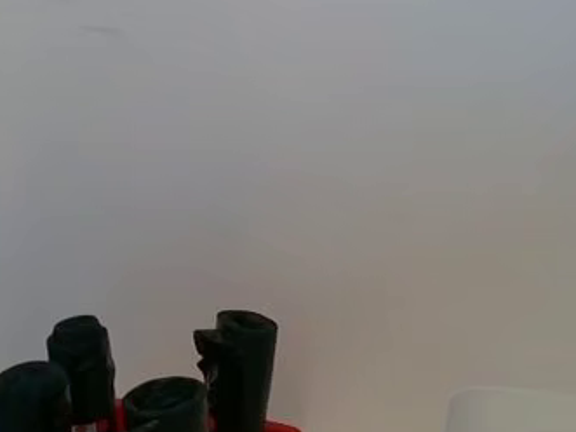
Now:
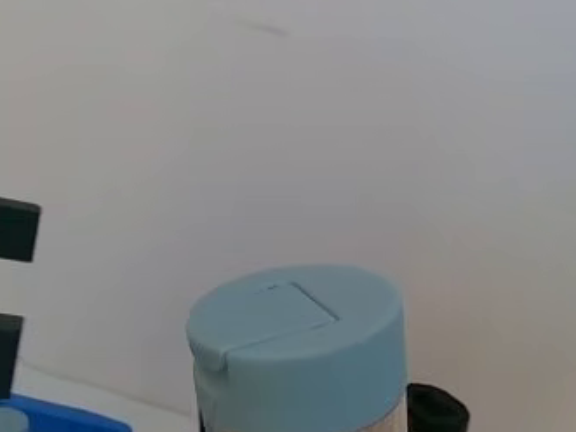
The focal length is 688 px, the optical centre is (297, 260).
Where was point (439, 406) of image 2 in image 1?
[252, 323]
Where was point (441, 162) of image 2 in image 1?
[256, 136]
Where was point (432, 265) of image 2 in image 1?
[259, 226]
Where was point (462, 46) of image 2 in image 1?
[262, 37]
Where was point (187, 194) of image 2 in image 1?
[46, 182]
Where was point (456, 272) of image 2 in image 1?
[279, 230]
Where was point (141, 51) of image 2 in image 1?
out of view
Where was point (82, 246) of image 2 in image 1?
out of view
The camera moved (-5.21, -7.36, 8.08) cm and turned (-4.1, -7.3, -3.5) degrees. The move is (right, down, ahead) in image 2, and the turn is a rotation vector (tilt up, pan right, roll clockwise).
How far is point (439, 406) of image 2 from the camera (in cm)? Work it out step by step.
In image 1: (252, 323)
Lens distortion: small
With the camera's turn undone = (252, 323) rotated by (4.1, 7.3, 3.5) degrees = (338, 273)
Parallax in y = 273 - 406 = -133 px
Pixels from centre = 273 - 260 = 13 px
Depth = (focal length * move down - pixels from centre * move ahead) / parallax = (688 * (-7.36) - 13 * 8.08) / (-133) = (-5063.68 - 105.04) / (-133) = -5168.72 / (-133) = 38.9 cm
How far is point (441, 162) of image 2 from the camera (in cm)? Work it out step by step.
In image 1: (256, 136)
Lens distortion: small
With the camera's turn undone = (256, 136) rotated by (4.1, 7.3, 3.5) degrees = (353, 85)
Parallax in x = 353 - 441 = -88 px
Pixels from centre = 353 - 297 = 56 px
Depth = (focal length * move right - pixels from centre * move ahead) / parallax = (688 * (-5.21) - 56 * 8.08) / (-88) = (-3584.48 - 452.48) / (-88) = -4036.96 / (-88) = 45.9 cm
